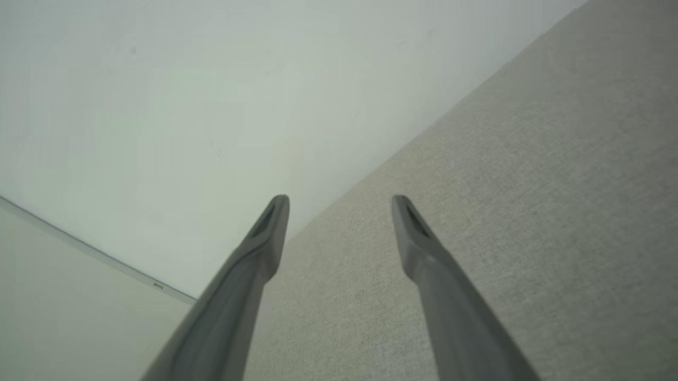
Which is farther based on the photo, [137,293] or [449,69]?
[137,293]

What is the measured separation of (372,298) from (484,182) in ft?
0.520

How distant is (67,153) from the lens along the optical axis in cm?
72.7

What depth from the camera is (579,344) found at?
0.433 ft

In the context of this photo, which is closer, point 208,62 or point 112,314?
point 208,62

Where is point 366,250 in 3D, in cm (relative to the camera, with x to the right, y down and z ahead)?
(3.6, 7.8, 31.7)

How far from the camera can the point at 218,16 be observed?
0.519m

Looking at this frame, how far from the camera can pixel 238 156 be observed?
0.694 meters

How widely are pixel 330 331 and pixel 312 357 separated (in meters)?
0.032

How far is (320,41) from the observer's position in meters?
0.531

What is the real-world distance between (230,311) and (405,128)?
0.611 meters

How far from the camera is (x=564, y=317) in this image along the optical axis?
0.472ft

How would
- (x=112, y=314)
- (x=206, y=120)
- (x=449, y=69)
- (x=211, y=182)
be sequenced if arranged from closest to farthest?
(x=449, y=69) → (x=206, y=120) → (x=211, y=182) → (x=112, y=314)

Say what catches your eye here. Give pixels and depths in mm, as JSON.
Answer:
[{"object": "wall", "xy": [159, 105], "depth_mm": 631}]

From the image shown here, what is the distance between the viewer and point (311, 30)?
521 millimetres

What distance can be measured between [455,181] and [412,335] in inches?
6.22

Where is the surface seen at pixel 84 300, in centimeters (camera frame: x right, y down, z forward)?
(-85.3, 38.4, 82.9)

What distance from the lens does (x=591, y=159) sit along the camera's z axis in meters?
0.184
